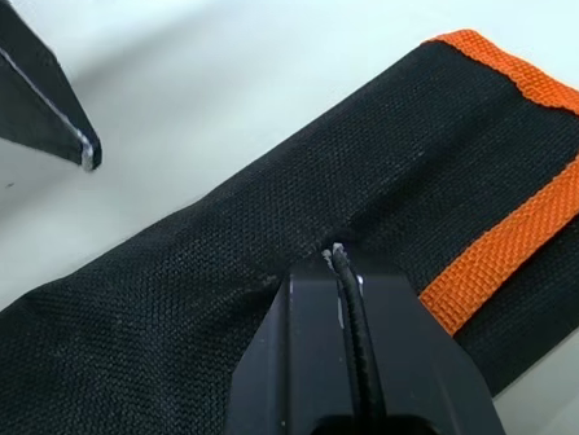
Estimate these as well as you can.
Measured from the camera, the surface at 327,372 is 0.062 metres away.
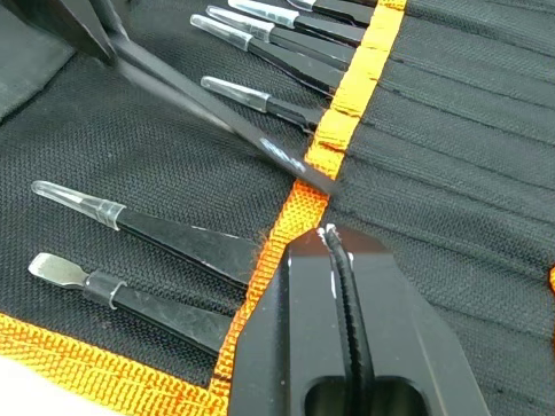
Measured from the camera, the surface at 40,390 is 0.096 metres away.
